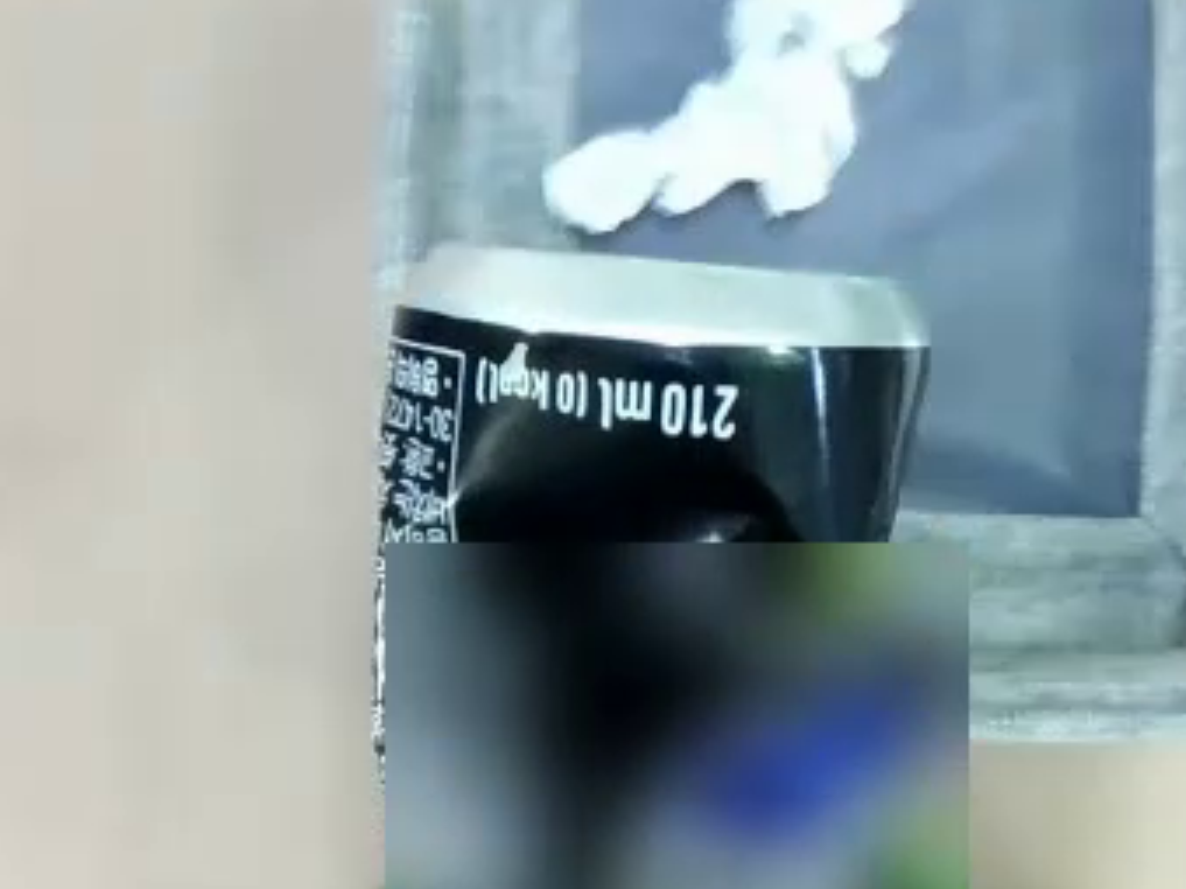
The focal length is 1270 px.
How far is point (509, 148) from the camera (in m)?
0.31
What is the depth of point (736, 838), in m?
0.11
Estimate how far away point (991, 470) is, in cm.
32.8
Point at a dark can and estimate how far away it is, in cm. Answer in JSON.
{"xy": [575, 393], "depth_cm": 10.2}
